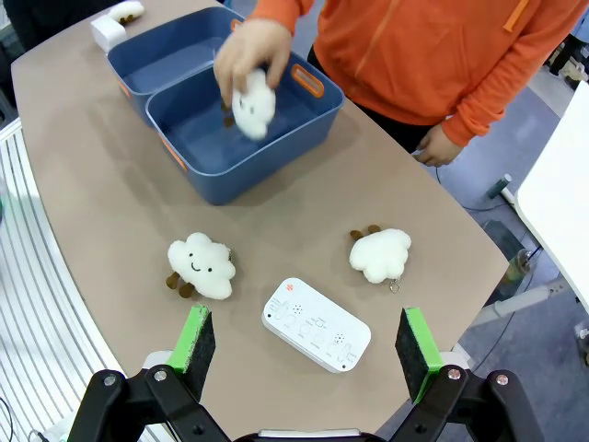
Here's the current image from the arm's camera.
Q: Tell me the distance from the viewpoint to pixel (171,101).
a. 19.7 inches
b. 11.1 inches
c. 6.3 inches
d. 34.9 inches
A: a
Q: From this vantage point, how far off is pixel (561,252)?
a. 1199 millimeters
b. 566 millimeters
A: b
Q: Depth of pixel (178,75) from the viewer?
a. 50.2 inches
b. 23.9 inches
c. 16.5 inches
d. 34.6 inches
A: b
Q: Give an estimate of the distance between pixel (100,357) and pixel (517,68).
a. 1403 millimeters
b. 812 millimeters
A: b
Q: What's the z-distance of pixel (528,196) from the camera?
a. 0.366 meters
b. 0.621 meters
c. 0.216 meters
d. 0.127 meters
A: b
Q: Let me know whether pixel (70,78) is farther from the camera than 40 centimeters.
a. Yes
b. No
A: a
